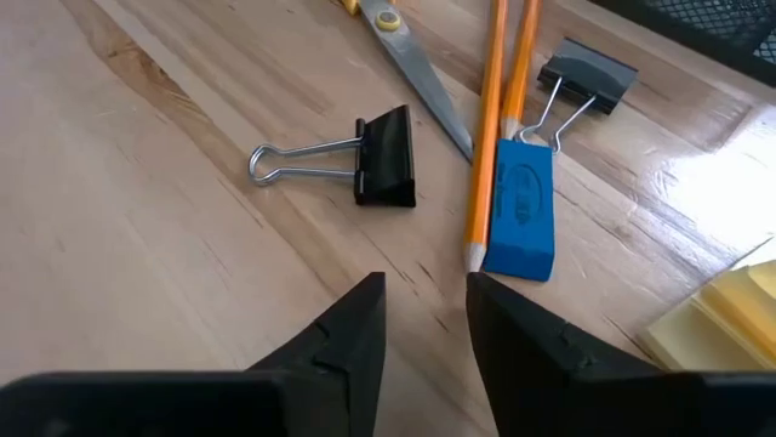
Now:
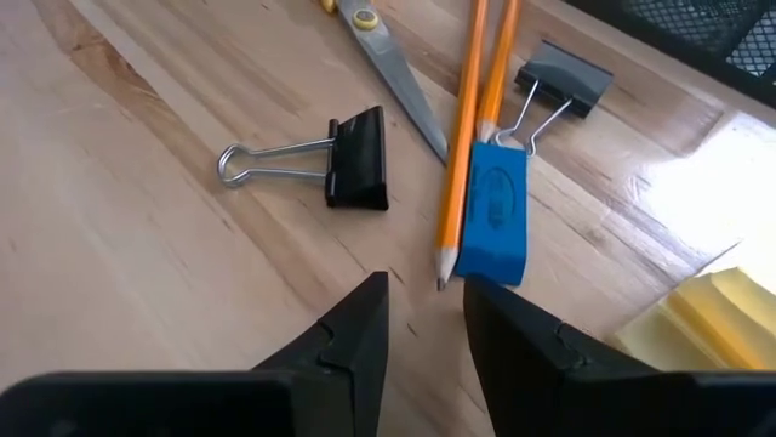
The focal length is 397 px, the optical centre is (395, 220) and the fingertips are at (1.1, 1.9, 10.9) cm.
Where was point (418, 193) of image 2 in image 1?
[446, 190]
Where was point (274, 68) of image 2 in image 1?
[300, 70]
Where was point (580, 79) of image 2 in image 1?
[604, 76]
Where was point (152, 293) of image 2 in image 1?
[190, 287]
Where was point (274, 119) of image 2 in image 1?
[301, 119]
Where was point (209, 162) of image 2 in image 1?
[240, 161]
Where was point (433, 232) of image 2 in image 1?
[462, 228]
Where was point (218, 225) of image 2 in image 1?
[251, 223]
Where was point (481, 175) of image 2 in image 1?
[507, 172]
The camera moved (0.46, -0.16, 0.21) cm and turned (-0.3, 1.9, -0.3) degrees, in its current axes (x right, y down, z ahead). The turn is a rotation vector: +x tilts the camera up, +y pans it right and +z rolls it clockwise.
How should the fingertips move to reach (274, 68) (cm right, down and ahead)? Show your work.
In image 1: (300, 70)
Lens distortion: small
With the camera's turn undone = (300, 70) rotated by (0.3, -1.9, 0.3) degrees = (287, 66)
Disparity in x = 287 − 274 = 13 px
Pixels from centre = 287 − 395 = -108 px
Depth = (focal length × move right − pixels from centre × move ahead) ÷ disparity = (397 × 0.46 − (-108) × 0.21) ÷ 13 = (182.62 − (-22.68)) ÷ 13 = 205.3 ÷ 13 = 15.8 cm
Right of the camera = (x − centre x) × depth ÷ focal length = (274 − 395) × 15.8 ÷ 397 = -4.8 cm
Down from the camera = (y − centre y) × depth ÷ focal length = (68 − 220) × 15.8 ÷ 397 = -6.0 cm
Offset = (right, down, depth) − fingertips = (-4.8, -6.0, 15.8) − (1.1, 1.9, 10.9) = (-5.9, -7.9, 4.9) cm
Between the fingers? no
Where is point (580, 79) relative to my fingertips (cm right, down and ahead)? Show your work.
In image 1: (604, 76)
Lens distortion: small
With the camera's turn undone = (604, 76) rotated by (0.3, -1.9, 0.3) degrees = (589, 77)
Disparity in x = 589 − 580 = 9 px, too small to triangulate
Estimated depth ≈ 15.5 cm
Right of the camera = (x − centre x) × depth ÷ focal length = (580 − 395) × 15.5 ÷ 397 = 7.2 cm
Down from the camera = (y − centre y) × depth ÷ focal length = (79 − 220) × 15.5 ÷ 397 = -5.5 cm
Offset = (right, down, depth) − fingertips = (7.2, -5.5, 15.5) − (1.1, 1.9, 10.9) = (6.1, -7.4, 4.6) cm
Between the fingers? no
